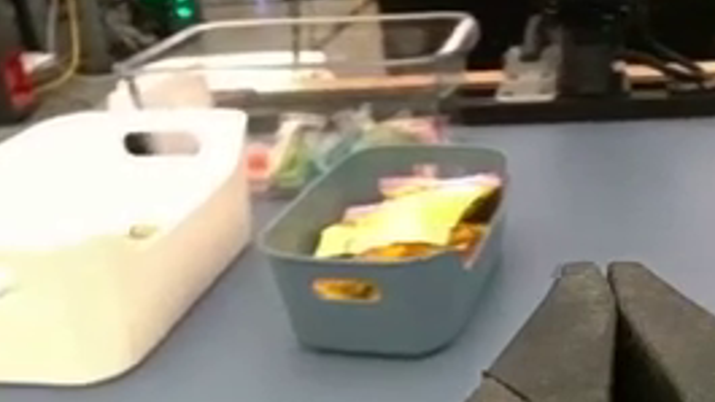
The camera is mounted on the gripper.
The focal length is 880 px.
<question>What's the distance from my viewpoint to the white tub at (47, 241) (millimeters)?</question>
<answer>Its depth is about 432 mm.</answer>
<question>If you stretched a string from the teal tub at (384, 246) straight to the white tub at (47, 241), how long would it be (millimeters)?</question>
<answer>Around 154 mm, point to point.</answer>
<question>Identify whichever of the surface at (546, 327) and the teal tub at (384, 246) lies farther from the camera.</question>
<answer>The farther one is the teal tub at (384, 246).</answer>
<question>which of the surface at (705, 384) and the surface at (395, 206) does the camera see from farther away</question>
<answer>It's the surface at (395, 206).</answer>
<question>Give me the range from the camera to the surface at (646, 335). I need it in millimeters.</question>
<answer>That's 81 mm.</answer>
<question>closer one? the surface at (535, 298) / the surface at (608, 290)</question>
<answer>The surface at (608, 290), it seems.</answer>
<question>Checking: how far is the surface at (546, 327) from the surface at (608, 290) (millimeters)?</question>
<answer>That's roughly 12 mm.</answer>
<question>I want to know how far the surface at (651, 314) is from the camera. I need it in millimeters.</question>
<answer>Looks like 85 mm.</answer>
